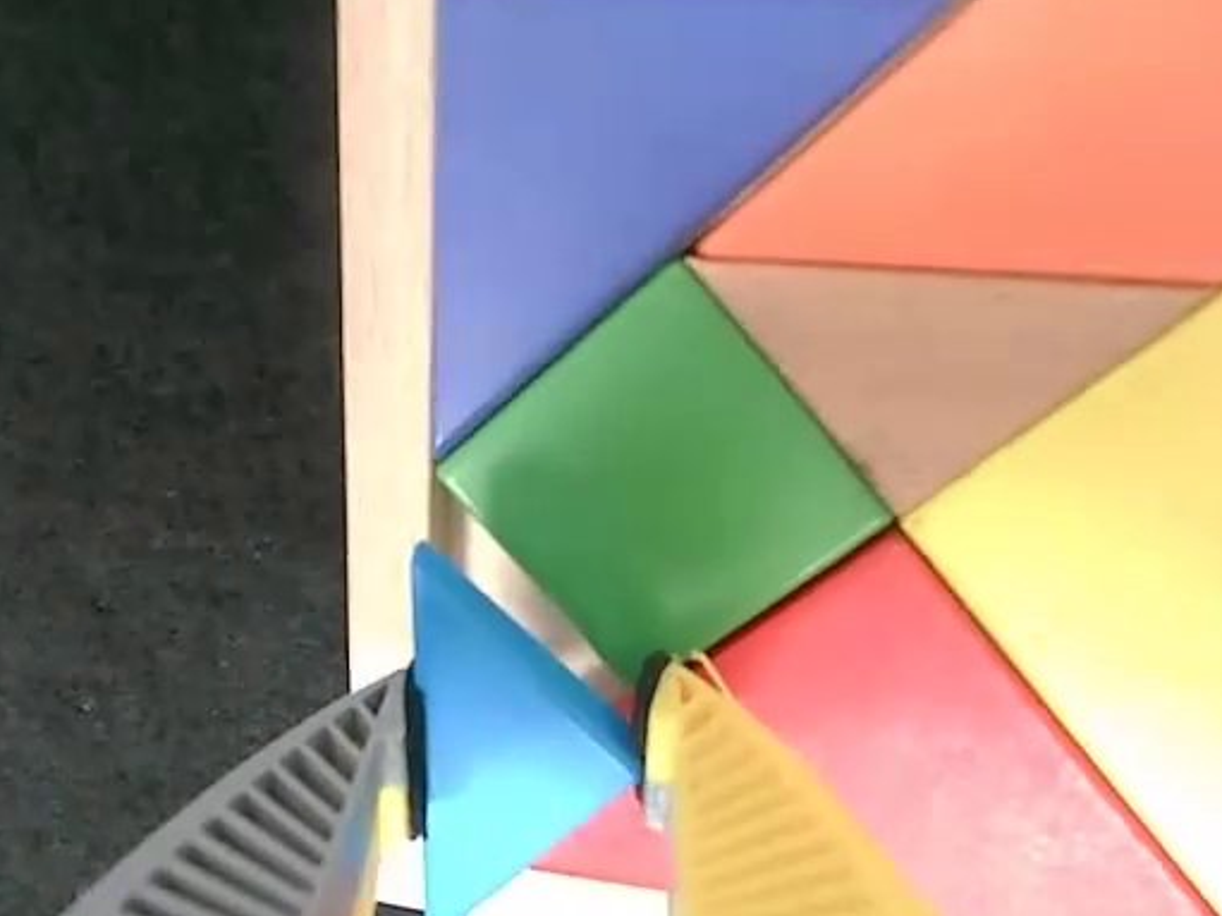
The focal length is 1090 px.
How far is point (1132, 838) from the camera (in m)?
0.119
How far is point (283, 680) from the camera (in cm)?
14.1
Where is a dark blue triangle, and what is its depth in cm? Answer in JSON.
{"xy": [632, 151], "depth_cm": 10.9}
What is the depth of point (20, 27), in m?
0.120
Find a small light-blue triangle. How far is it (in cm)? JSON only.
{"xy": [500, 747], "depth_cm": 11.5}
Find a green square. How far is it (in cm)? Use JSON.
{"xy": [670, 472], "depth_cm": 11.8}
